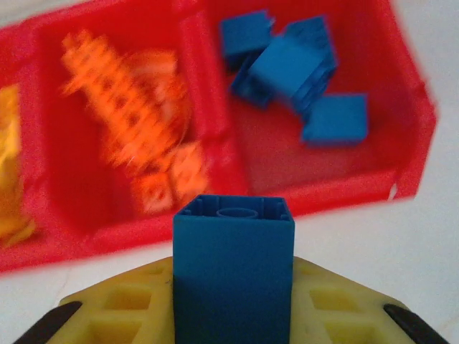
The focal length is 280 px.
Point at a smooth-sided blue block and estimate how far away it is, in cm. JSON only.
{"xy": [311, 31], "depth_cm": 22.4}
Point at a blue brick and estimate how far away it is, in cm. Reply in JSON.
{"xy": [246, 34], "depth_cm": 21.9}
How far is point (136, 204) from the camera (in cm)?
24.2
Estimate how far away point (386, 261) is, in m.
0.21
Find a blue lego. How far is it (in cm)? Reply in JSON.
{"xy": [233, 240], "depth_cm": 6.6}
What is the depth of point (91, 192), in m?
0.22
